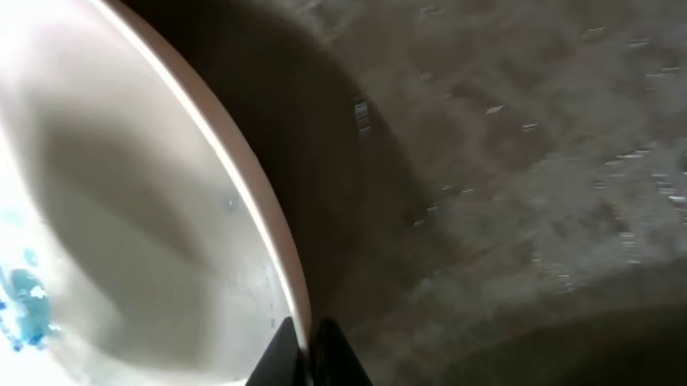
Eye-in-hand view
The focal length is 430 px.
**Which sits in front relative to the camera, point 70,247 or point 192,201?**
point 192,201

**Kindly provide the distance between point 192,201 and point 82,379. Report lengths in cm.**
9.6

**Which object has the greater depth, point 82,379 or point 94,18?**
point 82,379

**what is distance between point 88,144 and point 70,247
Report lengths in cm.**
4.1

